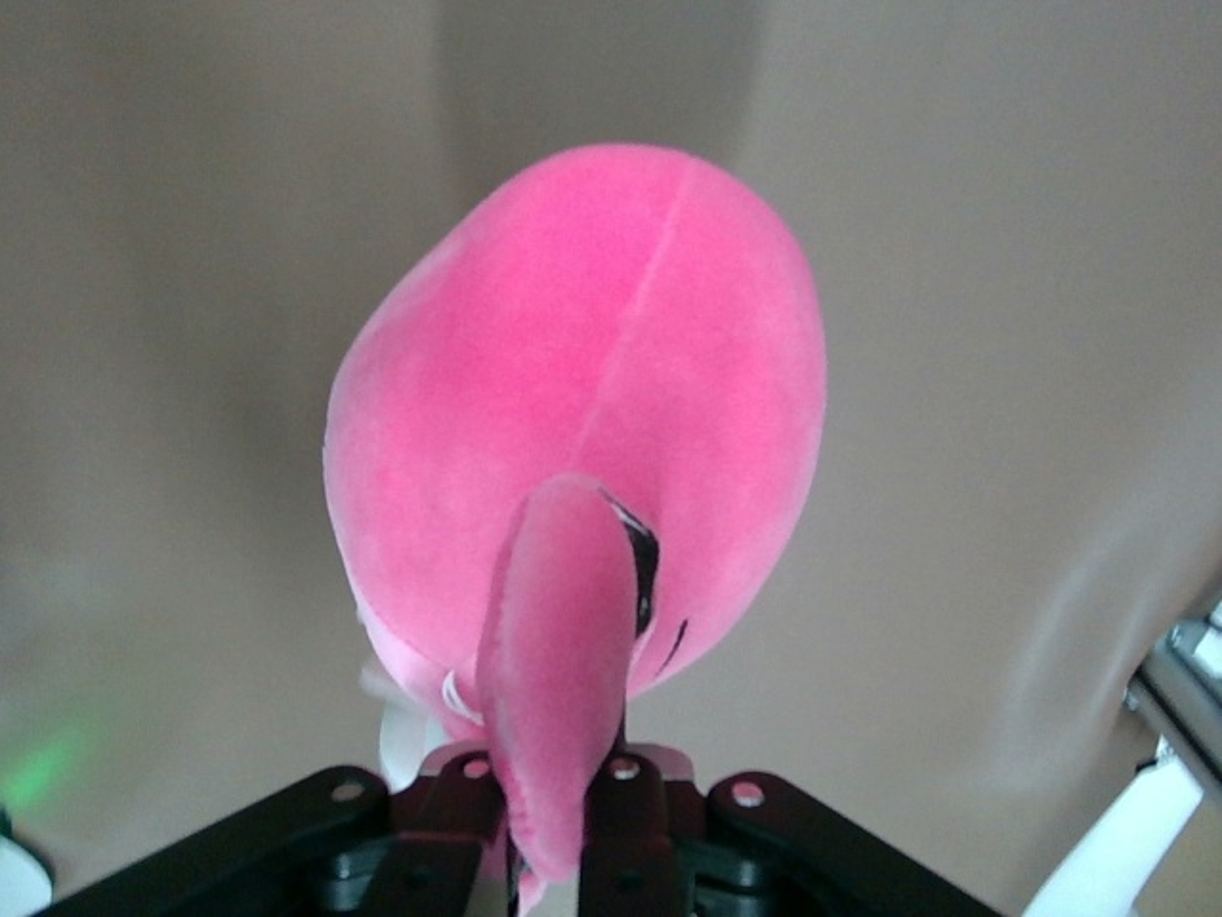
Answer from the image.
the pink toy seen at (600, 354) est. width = 11.5 centimeters.
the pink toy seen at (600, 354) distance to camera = 16.6 centimeters.
